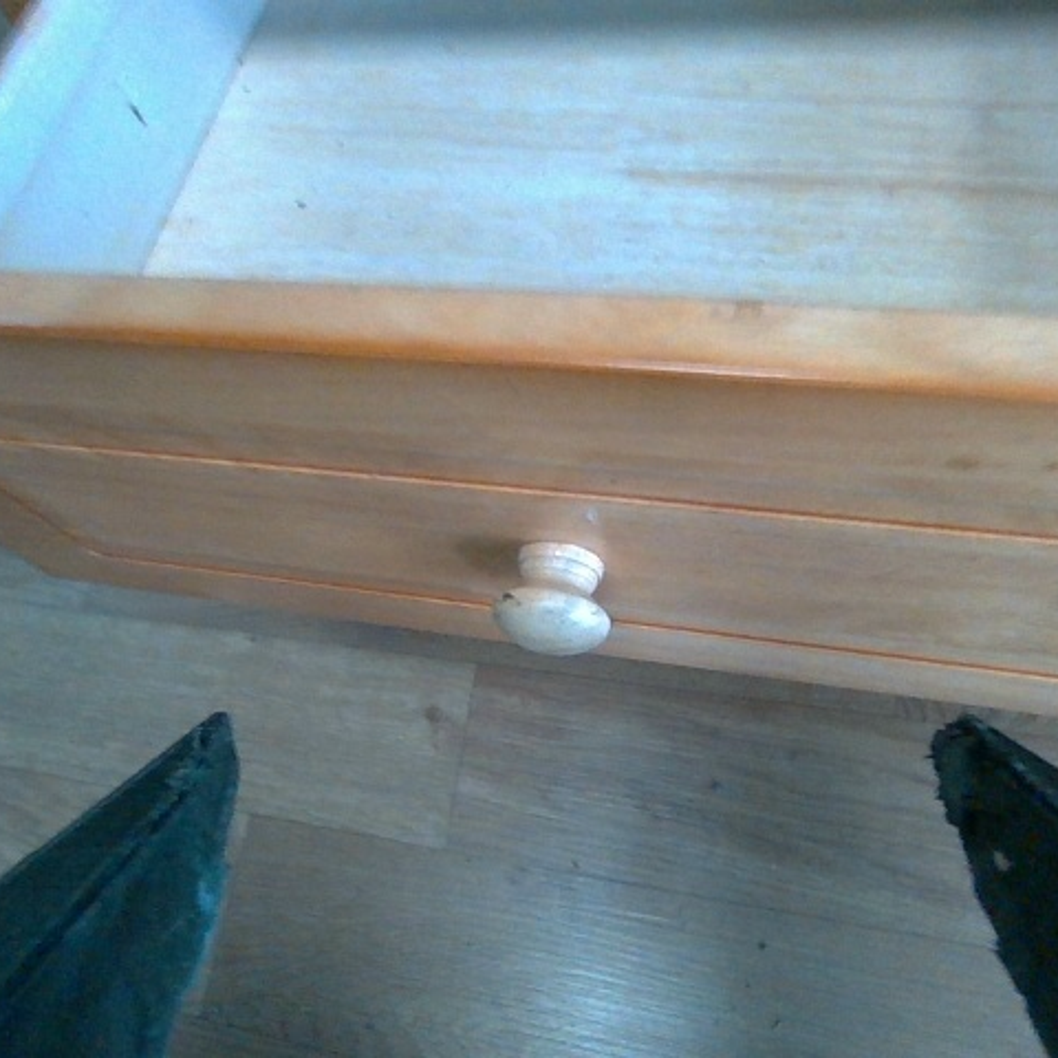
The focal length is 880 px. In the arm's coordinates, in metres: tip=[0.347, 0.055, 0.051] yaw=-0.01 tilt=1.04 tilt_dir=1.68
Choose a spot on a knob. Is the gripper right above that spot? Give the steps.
Knob: pixel (556, 598)
Spot straight below the gripper: (665, 961)
Offset right in the picture ≈ -0.008 m
Offset up in the picture ≈ 0.046 m
Picture right, in the arm's axes = (cos(yaw), sin(yaw)) = (cos(-0.01), sin(-0.01)) = (1.000, -0.010)
Picture up, in the arm's axes = (-sin(yaw), cos(yaw)) = (0.010, 1.000)
Move = offset right * picture right + offset up * picture up = -0.008 * (1.000, -0.010) + 0.046 * (0.010, 1.000) = (-0.008, 0.046) m
New position = tip + move = (0.347, 0.055) + (-0.008, 0.046) = (0.339, 0.101) m
Length of the move = sqrt((-0.008)^2 + 0.046^2) = 0.047 m
Lined up (within 0.02 m)? 0.047 >= 0.02, so no
